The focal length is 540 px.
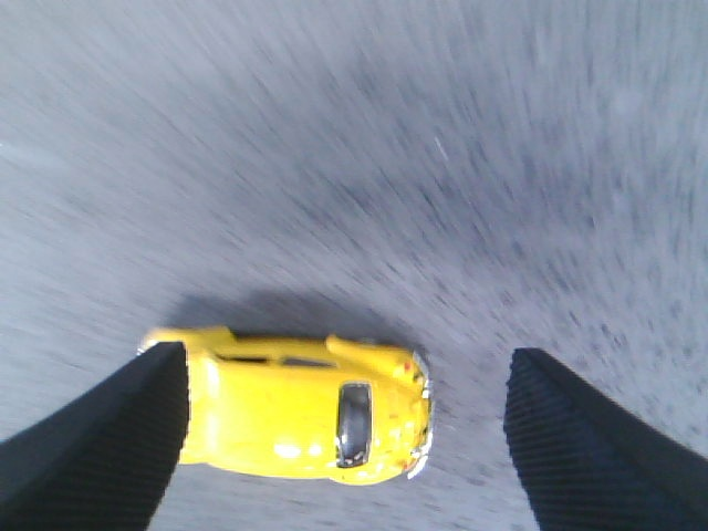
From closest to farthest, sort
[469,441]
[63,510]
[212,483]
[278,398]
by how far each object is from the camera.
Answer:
[63,510] < [278,398] < [469,441] < [212,483]

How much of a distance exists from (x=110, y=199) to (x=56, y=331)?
0.060m

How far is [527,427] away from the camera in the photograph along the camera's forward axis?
0.107 m

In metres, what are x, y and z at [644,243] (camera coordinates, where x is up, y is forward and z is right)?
(0.003, 0.182, 0.097)

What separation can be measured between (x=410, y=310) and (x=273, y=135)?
8.5 cm

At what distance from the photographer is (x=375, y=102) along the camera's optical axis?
0.201m

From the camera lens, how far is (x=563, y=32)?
18.7 centimetres

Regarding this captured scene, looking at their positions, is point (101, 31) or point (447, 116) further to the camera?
point (101, 31)

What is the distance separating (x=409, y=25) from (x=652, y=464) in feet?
0.550

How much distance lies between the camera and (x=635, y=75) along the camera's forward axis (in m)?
0.182

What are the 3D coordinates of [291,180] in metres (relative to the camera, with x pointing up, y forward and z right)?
(0.028, 0.209, -0.023)

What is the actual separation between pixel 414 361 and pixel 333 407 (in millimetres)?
35

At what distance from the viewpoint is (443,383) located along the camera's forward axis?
0.195m

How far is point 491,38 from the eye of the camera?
19.2 cm

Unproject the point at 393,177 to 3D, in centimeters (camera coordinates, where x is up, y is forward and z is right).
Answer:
(2.8, 20.0, 1.6)

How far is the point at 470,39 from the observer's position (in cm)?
19.4

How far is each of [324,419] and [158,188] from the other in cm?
11.6

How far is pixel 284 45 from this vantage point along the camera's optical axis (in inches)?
8.19

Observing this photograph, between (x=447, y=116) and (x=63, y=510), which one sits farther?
(x=447, y=116)

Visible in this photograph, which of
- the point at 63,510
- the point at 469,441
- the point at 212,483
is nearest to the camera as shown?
the point at 63,510

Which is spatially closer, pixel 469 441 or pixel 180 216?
pixel 469 441

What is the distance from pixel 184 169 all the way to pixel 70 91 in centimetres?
6.3

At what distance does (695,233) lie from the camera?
17.8cm
